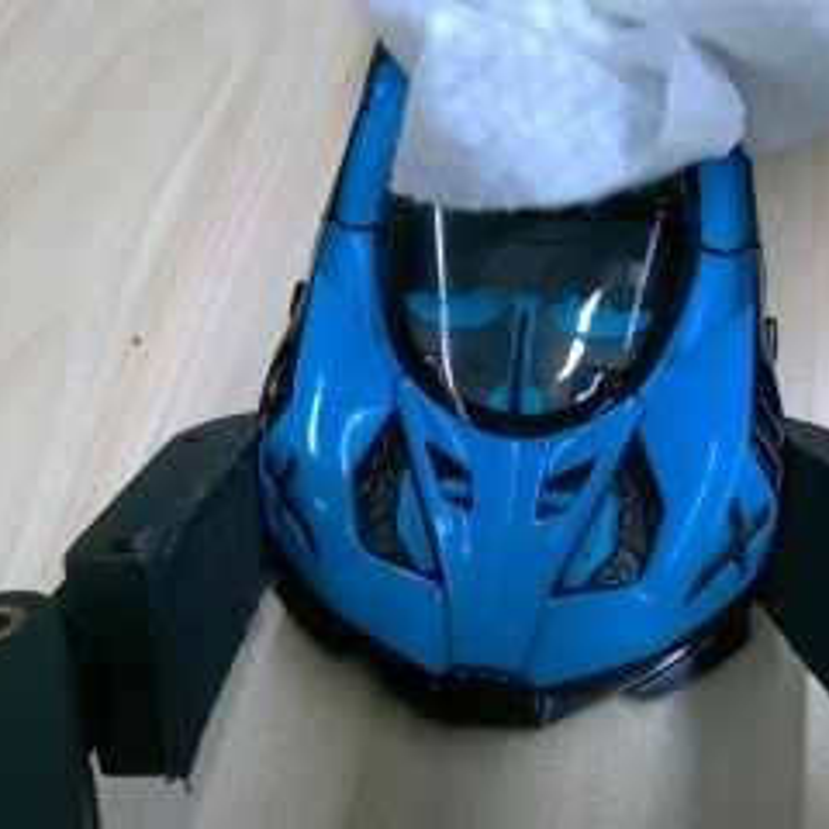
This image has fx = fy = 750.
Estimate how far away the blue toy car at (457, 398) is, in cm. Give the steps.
Actual span ≈ 5.9 cm
Opposite edges: (282, 351), (779, 485)
Span in pixels = √((779 - 282)² + (485 - 351)²) = 515 px
Distance from the camera = focal length · actual span / span in pixels = 750 · 5.9 / 515 = 8.6 cm
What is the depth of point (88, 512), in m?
0.120
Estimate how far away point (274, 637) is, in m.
0.108
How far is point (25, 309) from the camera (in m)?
0.140
